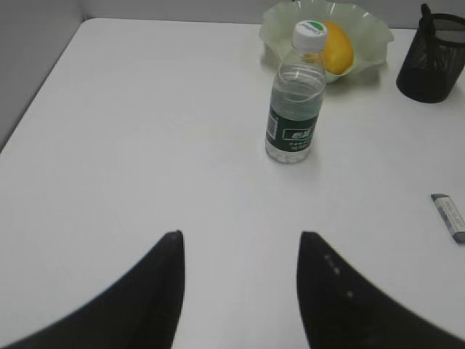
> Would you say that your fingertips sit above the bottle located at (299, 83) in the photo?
No.
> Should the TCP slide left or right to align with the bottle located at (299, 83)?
I'm going with right.
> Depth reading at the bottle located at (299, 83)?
Maybe 14.7 inches.
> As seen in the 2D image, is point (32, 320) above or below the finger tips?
In the 2D image, point (32, 320) is below the finger tips.
